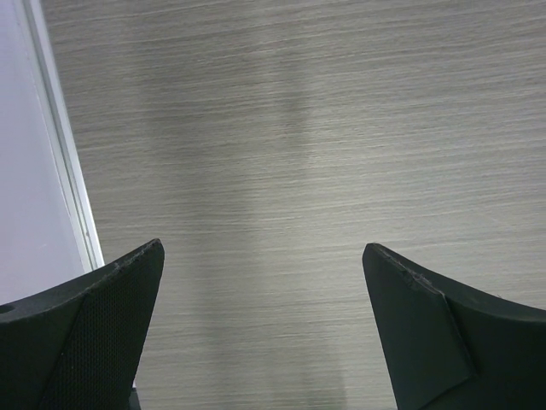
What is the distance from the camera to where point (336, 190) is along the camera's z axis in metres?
0.35

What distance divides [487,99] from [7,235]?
1.770 feet

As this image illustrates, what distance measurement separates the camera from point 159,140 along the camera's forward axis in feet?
1.15

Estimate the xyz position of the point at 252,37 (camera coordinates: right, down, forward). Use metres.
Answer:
(-0.020, -0.163, 0.320)

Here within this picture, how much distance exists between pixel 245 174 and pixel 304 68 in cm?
12.1

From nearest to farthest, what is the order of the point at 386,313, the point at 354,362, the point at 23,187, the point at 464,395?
1. the point at 464,395
2. the point at 386,313
3. the point at 23,187
4. the point at 354,362

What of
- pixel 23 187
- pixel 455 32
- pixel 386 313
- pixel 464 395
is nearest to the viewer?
pixel 464 395

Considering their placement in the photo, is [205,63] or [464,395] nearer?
[464,395]

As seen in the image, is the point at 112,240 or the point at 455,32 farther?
the point at 112,240

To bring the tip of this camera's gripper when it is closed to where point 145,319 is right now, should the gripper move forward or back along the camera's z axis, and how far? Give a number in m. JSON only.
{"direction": "back", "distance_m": 0.021}

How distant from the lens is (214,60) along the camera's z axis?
0.33m

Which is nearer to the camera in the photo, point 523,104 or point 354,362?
point 523,104

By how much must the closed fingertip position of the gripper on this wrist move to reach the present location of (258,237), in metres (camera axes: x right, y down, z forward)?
(-0.013, 0.016, 0.225)

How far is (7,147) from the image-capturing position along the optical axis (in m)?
0.35

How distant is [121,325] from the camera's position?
10.6 centimetres

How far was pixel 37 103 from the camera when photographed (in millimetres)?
351

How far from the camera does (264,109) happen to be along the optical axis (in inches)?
13.29

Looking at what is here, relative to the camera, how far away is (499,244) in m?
0.36

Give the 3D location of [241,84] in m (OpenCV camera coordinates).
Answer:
(-0.033, -0.122, 0.332)

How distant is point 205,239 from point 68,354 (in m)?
0.30

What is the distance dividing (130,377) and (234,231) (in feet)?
0.86

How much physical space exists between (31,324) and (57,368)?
1.5cm

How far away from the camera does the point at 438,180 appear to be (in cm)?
34.6

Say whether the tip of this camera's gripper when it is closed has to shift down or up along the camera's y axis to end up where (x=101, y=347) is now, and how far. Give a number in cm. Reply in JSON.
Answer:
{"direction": "down", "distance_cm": 2.2}

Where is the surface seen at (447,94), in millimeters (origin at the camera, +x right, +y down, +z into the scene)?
(169, -110, 324)

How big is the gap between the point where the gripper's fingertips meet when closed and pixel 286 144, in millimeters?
213

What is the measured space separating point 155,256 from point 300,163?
0.763ft
